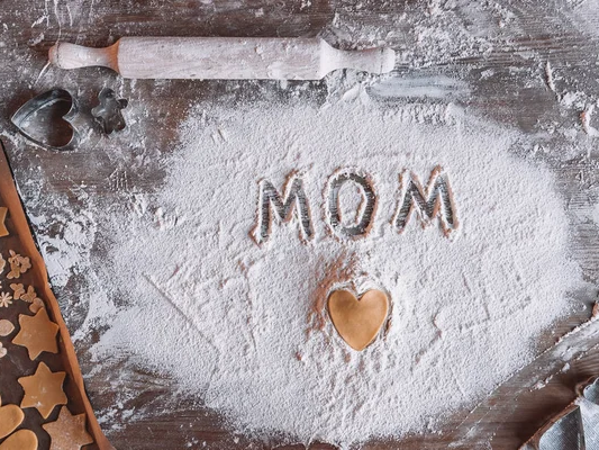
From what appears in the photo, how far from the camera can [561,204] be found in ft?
2.71

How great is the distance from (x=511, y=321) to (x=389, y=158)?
345 millimetres

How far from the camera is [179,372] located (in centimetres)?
85

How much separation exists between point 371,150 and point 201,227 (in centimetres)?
32

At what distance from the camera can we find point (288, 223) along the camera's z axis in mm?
839

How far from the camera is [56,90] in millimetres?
824

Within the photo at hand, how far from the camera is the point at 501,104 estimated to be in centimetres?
82

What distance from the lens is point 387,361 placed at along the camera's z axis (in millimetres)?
832

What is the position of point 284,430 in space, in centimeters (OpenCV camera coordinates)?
(-3, 35, 85)

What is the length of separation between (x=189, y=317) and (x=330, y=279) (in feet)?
0.82

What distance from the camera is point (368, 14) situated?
2.70 feet

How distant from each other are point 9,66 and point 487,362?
953mm

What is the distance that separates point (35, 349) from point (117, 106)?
17.0 inches

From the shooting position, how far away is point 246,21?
0.83m

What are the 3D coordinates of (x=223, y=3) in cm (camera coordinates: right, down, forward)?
(-13, -37, 83)

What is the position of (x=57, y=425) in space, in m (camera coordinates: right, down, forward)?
(-0.41, 0.34, 0.84)

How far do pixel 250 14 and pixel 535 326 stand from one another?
712 millimetres

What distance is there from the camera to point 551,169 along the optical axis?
2.71 feet
